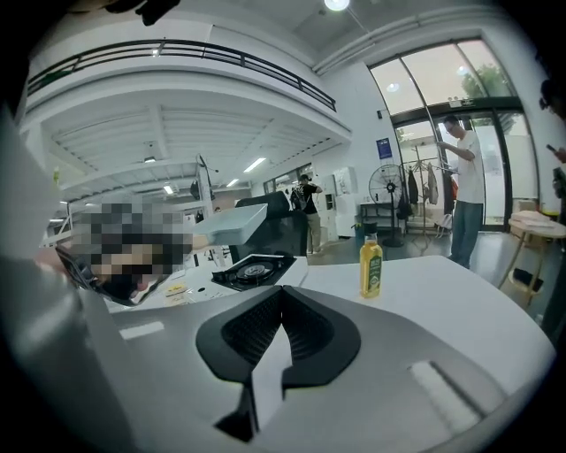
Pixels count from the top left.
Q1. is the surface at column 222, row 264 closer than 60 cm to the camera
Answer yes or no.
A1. no

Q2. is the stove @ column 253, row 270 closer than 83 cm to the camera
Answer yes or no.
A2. yes

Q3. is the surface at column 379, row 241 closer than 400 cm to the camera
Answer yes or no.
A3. yes

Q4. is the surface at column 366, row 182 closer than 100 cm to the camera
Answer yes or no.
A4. no

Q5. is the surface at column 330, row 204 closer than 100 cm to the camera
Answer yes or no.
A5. no

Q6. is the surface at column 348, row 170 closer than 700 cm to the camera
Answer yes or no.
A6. yes

